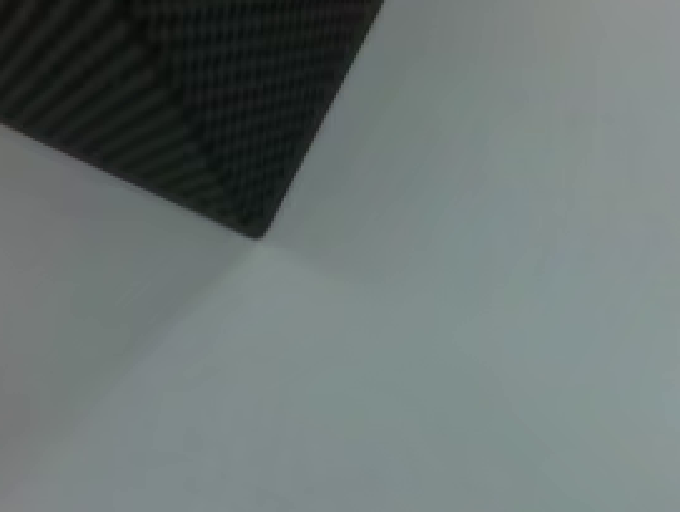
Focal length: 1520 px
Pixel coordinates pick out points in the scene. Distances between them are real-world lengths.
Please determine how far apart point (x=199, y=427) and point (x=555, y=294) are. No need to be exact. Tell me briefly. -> The distance of point (x=199, y=427) from point (x=555, y=294) is about 54 mm.
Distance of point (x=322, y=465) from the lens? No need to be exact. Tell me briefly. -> Point (x=322, y=465) sits 214 mm from the camera.
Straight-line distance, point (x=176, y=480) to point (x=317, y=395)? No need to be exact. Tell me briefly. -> Between point (x=176, y=480) and point (x=317, y=395), the distance is 23 mm.
